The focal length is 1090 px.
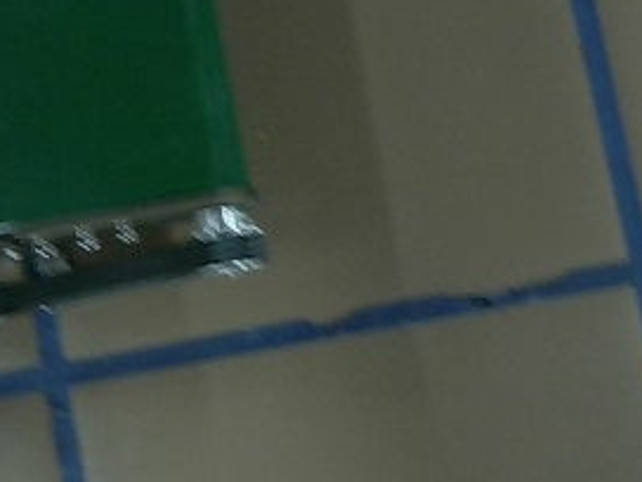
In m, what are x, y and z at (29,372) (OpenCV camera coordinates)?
(-0.119, 0.054, 0.448)

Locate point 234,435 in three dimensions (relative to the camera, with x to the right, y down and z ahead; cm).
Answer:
(-3.5, 7.9, 43.9)

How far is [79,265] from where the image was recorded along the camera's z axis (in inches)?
15.55

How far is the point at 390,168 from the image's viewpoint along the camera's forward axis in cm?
44.4

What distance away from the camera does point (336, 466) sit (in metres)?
0.434

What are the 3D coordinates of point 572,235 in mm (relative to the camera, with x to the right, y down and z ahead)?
(101, -2, 436)

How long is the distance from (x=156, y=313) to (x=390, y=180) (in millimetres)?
109

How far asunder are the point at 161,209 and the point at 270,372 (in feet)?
0.325

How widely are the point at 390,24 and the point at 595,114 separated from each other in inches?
3.58

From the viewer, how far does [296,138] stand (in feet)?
1.468

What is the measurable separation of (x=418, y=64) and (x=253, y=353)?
5.31 inches

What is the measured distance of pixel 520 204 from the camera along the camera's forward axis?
1.441 feet

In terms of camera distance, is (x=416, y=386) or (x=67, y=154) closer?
(x=67, y=154)

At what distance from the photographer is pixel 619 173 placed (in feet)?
1.436

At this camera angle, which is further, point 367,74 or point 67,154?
point 367,74

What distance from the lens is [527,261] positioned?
437 mm

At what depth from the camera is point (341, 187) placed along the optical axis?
1.458 ft

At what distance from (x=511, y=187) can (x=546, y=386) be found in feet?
0.266

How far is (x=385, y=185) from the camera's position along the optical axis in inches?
17.46
